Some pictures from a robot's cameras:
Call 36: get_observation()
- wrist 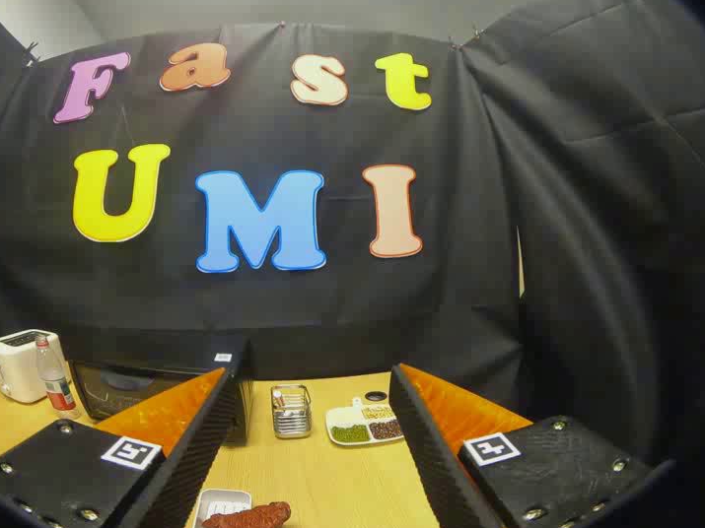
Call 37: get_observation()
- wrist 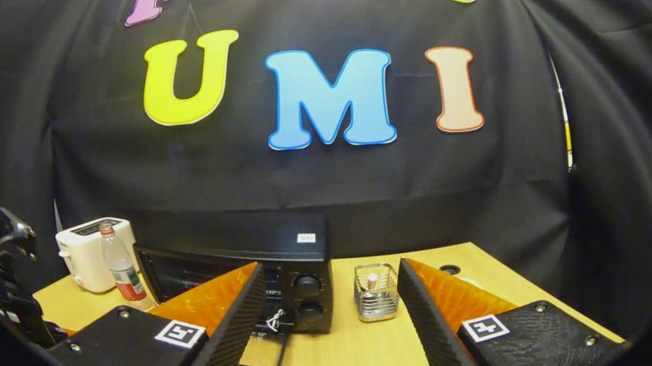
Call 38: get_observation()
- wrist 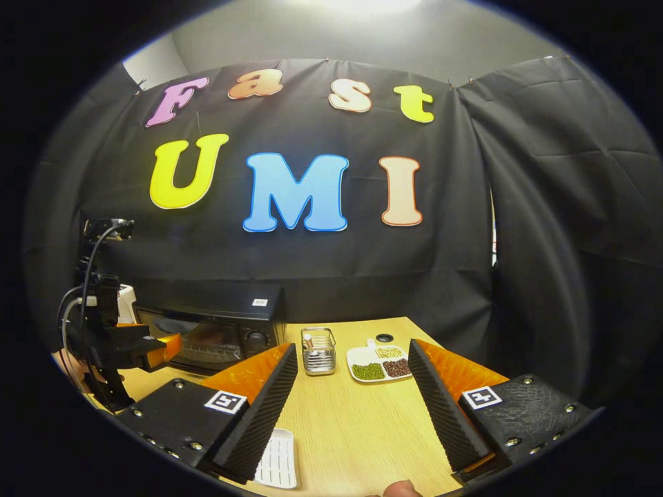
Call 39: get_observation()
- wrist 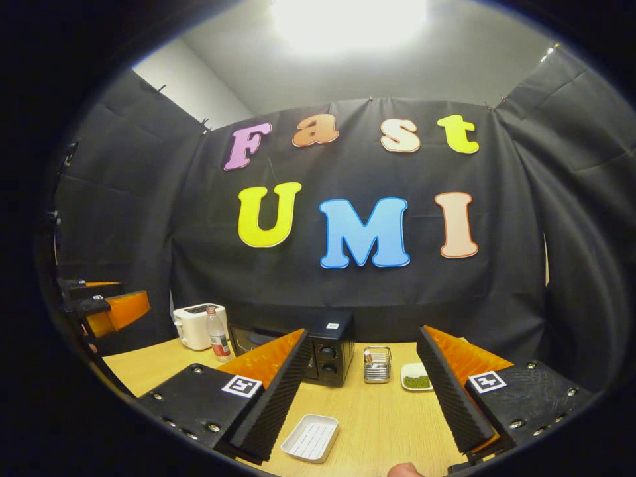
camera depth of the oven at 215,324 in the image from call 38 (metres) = 0.35
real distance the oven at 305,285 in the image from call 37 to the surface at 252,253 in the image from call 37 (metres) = 0.09
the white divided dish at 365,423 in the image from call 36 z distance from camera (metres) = 0.56
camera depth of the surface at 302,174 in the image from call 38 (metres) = 0.71
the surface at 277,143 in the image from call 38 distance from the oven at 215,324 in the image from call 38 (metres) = 0.67
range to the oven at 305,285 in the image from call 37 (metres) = 0.35
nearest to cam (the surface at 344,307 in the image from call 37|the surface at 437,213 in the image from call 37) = surface at 344,307 in the image from call 37
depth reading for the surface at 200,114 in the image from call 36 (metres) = 0.76
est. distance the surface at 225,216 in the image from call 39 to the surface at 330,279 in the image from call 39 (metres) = 0.64
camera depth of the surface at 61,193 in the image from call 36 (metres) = 0.64
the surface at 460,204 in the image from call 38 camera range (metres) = 0.77
